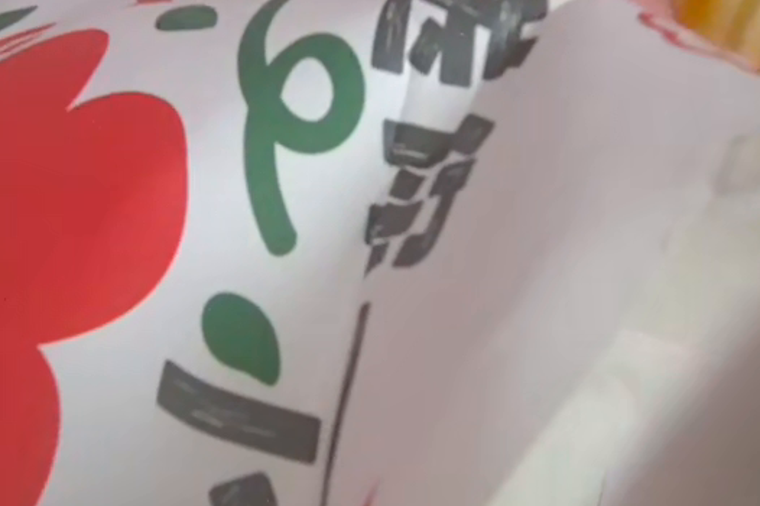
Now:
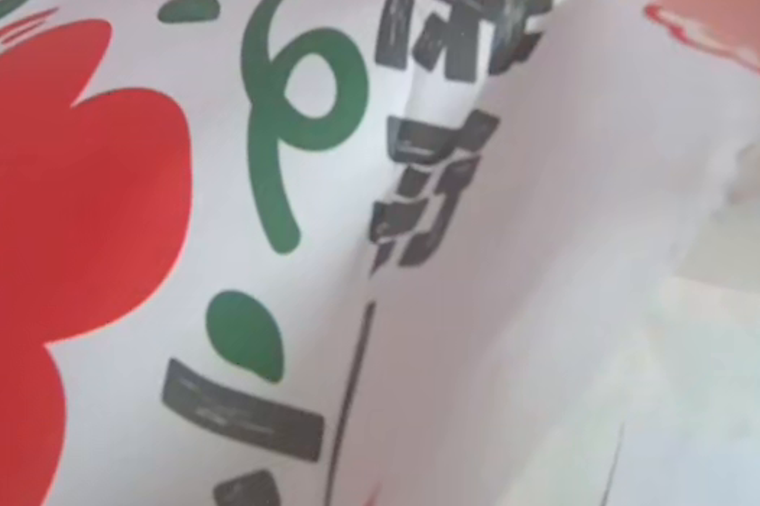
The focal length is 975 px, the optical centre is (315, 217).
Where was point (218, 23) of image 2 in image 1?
moved
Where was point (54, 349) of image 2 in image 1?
moved
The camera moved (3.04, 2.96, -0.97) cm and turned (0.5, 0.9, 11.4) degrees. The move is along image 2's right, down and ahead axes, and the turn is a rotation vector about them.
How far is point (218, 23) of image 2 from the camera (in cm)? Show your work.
Match in image 1: it moved, so can't triangulate
Estimated depth ~ 17.2 cm
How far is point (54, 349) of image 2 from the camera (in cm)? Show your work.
Match in image 1: it moved, so can't triangulate
Estimated depth ~ 15.1 cm
